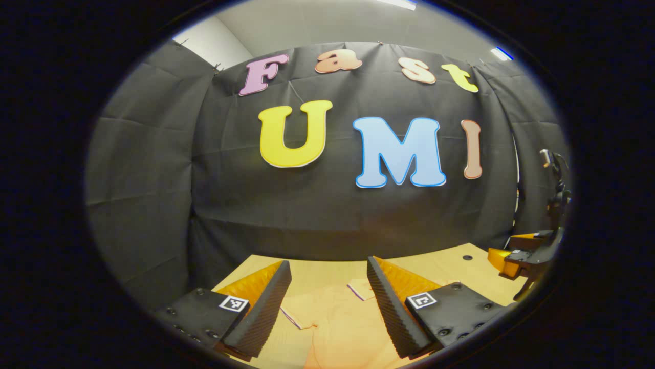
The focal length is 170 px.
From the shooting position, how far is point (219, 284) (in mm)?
402

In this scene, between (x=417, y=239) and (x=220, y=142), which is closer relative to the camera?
(x=417, y=239)

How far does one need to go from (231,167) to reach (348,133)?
60.1cm

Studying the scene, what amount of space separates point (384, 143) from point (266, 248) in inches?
29.93

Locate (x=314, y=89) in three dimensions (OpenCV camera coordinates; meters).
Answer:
(-0.066, -0.582, 0.703)

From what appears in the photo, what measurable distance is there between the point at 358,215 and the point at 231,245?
0.674 m

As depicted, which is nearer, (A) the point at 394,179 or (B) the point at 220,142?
(A) the point at 394,179

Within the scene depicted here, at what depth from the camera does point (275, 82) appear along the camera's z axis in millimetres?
733

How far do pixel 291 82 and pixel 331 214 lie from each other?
32.80 inches

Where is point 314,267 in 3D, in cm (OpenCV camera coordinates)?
(-5.6, 37.5, 61.4)

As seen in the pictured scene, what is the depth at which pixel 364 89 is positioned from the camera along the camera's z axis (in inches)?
25.71

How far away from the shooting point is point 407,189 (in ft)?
2.086

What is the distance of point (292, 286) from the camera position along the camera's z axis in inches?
18.84

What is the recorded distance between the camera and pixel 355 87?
0.662 meters

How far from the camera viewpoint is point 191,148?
2.479ft

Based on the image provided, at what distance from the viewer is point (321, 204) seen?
0.675 m

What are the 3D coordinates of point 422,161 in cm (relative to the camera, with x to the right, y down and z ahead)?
(40.6, -13.6, 61.0)

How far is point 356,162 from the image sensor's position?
66.5 cm

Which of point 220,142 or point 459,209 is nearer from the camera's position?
point 459,209

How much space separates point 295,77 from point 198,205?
1011 mm

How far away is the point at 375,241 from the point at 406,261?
0.190 meters
